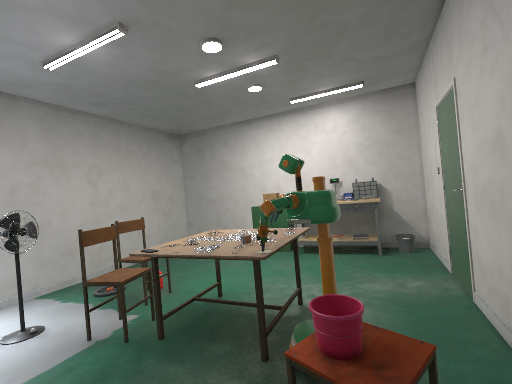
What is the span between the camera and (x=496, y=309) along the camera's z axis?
193.8 centimetres

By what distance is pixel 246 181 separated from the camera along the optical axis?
5.825 meters

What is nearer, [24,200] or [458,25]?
[458,25]

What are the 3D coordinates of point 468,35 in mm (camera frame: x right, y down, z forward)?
(1613, -1188, 1991)

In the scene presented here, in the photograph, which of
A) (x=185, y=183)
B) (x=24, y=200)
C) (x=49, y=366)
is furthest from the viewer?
(x=185, y=183)

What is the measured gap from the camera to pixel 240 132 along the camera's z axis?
5851 mm

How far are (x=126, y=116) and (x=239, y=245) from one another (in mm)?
4079

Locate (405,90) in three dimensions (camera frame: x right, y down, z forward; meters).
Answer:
(2.558, -1.737, 4.489)

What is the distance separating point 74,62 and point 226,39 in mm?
1738

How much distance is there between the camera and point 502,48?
59.63 inches

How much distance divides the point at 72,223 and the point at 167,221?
2041mm

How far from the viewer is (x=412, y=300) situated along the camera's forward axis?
2527 millimetres

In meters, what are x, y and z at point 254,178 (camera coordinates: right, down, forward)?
(-0.033, -0.295, 5.740)

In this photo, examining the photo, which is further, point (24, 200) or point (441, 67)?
point (24, 200)

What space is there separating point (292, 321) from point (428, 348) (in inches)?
58.63

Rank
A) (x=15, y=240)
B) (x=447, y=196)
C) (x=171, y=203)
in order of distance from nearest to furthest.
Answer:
(x=15, y=240), (x=447, y=196), (x=171, y=203)

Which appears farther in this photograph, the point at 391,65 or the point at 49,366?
the point at 391,65

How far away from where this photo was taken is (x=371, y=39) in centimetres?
300.4

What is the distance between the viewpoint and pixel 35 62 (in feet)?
9.417

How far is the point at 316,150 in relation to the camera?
202.99 inches

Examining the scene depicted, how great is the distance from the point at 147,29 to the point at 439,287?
12.871 ft

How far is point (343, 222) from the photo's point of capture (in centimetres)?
498.3

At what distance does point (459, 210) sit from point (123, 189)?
514.9cm
